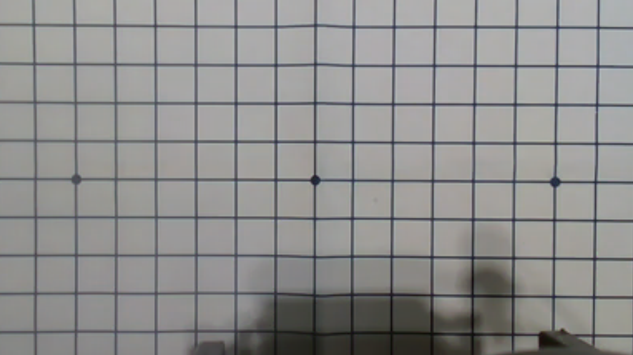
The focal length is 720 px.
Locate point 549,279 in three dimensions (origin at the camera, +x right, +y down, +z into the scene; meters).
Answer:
(0.137, 0.060, 0.441)

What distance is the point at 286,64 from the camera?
0.424 m

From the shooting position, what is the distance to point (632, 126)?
44.2 cm

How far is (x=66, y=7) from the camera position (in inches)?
16.24

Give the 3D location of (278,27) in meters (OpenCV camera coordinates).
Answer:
(-0.023, -0.088, 0.423)

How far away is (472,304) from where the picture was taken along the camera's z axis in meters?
0.438

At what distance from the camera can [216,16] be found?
0.420m

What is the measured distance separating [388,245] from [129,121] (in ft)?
0.556

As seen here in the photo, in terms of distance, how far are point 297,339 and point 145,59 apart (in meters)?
0.189

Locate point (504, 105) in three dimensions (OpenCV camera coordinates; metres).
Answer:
(0.110, -0.042, 0.436)

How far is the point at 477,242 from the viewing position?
1.433 feet

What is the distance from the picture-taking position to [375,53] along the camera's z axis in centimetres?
42.8

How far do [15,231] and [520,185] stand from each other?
30.0 centimetres

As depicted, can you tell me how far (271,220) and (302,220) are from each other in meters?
0.018

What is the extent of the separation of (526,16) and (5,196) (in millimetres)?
324

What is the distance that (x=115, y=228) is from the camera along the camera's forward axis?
1.373ft

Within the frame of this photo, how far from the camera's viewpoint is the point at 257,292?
426 millimetres

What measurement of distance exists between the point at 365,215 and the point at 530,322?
0.116 meters
